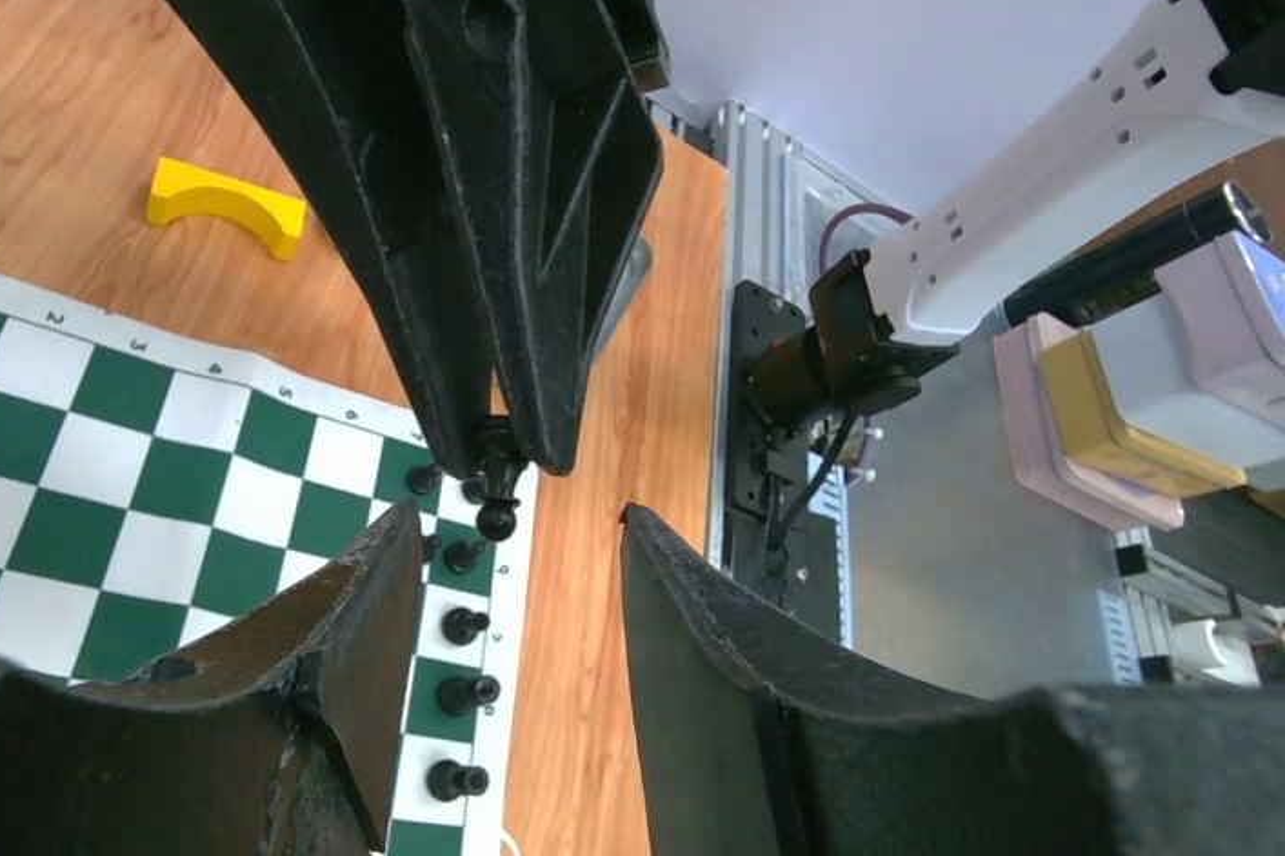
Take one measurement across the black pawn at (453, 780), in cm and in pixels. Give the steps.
True size: about 2.8 cm
Edge pixels: (428, 780), (488, 780)
Apparent size = 488 - 428 = 60 px
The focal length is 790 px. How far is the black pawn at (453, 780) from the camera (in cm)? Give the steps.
Depth = focal length * true size / apparent size = 790 * 2.8 / 60 = 36.9 cm
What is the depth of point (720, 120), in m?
0.729
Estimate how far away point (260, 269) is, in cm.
42.8
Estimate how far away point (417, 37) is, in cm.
12.4
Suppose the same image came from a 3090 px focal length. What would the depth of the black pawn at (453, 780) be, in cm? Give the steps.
Depth = focal length * true size / apparent size = 3090 * 2.8 / 60 = 144.2 cm
